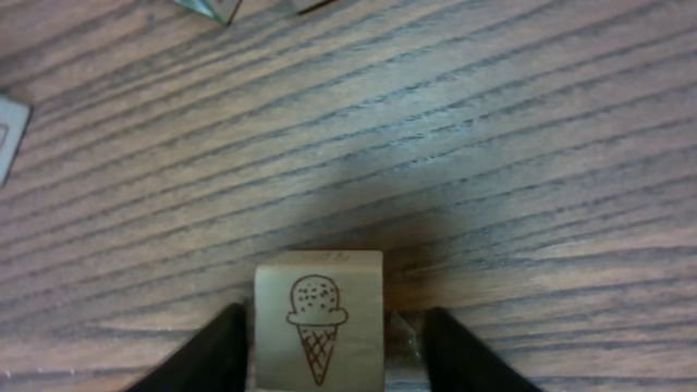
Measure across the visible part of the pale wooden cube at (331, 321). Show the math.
Physical size ≈ 2.9 cm
Opposite edges: (255, 321), (382, 321)
Size in the image = 382 − 255 = 127 px
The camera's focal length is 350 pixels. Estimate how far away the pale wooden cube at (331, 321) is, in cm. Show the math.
Distance = focal length × physical size / size in the image = 350 × 2.9 / 127 = 8.0 cm
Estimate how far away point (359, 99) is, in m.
0.113
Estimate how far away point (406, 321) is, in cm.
10.9
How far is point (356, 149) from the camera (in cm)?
11.3
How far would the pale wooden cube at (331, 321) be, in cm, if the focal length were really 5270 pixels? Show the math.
Distance = focal length × physical size / size in the image = 5270 × 2.9 / 127 = 120.3 cm
